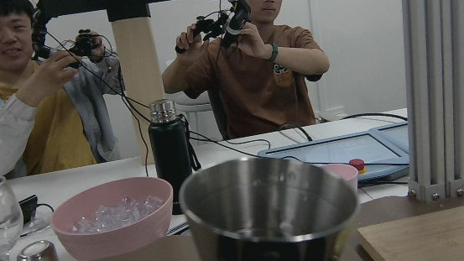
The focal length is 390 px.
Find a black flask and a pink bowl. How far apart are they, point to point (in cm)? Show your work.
Black flask: pixel (166, 127), depth ≈ 73.5 cm
Pink bowl: pixel (85, 246), depth ≈ 54.7 cm
Gap across the image ≈ 17.9 cm
Depth gap = 73.5 − 54.7 = 18.8 cm
Total distance = √(gap across the image² + depth gap²) = √(17.9² + 18.8²) = 26.0 cm
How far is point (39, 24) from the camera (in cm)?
104.6
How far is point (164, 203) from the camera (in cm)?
60.8
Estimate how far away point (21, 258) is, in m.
0.596
